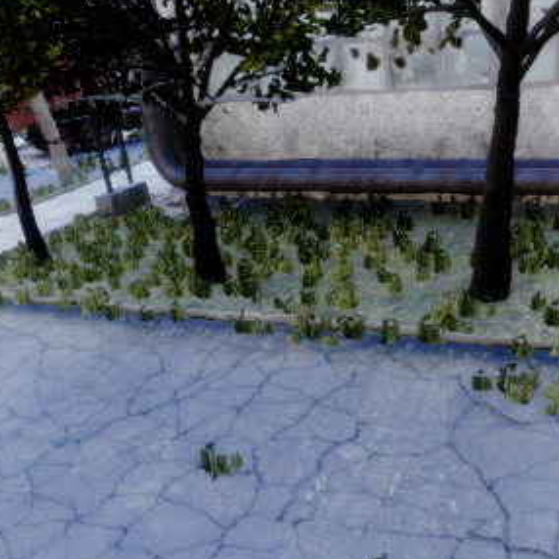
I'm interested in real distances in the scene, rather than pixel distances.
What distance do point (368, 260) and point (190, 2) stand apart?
272 inches

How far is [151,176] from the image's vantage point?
2340 centimetres

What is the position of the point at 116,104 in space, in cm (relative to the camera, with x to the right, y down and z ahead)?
(-270, -284, 1136)

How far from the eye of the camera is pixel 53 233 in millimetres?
17683

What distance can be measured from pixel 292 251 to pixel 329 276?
75.2 inches

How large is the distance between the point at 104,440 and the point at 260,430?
82.2 inches

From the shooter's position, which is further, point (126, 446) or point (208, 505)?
point (126, 446)

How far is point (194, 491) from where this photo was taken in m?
7.08

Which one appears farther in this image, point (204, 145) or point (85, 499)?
point (204, 145)

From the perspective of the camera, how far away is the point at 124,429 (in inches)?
334

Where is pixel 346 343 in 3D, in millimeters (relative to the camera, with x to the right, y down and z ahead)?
(1116, 1074, 10041)

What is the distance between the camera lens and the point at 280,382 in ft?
30.0

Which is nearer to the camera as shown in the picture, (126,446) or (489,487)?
(489,487)

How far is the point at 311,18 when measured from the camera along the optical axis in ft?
33.8

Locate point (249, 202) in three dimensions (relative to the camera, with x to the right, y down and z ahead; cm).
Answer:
(-81, -210, 1881)

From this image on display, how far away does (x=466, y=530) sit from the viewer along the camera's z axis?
19.5ft

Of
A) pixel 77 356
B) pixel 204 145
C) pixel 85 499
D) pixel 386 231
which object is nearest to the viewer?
pixel 85 499

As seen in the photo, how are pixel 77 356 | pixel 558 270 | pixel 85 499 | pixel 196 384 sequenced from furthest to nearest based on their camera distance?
1. pixel 558 270
2. pixel 77 356
3. pixel 196 384
4. pixel 85 499

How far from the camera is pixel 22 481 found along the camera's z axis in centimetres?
768

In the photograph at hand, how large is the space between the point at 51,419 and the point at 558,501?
6.77 m

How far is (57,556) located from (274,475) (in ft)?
8.04

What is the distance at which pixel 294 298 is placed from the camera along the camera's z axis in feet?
39.3

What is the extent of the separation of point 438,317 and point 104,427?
553cm
